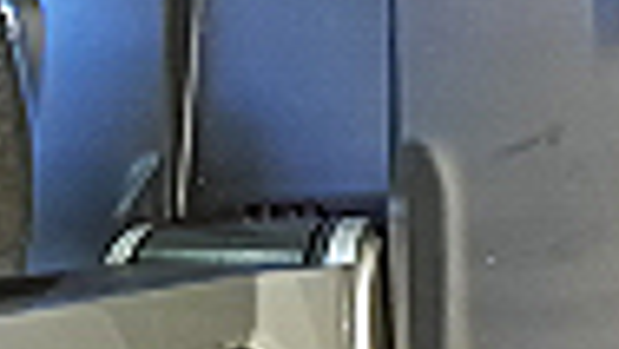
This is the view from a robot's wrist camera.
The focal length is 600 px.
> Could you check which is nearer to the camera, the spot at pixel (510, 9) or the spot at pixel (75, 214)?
The spot at pixel (510, 9).
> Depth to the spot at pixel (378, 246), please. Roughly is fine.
35cm.
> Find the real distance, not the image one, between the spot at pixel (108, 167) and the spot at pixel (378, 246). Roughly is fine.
26cm.
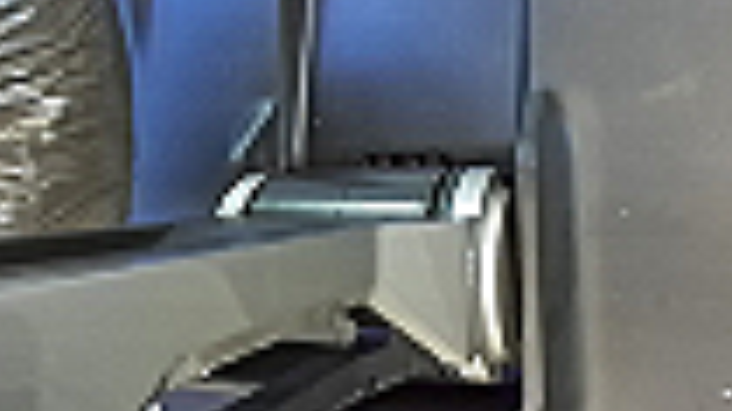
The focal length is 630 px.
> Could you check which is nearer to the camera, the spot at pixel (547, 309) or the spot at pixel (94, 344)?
The spot at pixel (94, 344).
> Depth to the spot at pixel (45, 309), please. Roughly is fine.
16cm.
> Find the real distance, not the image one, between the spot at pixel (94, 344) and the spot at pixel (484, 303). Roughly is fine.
21cm.
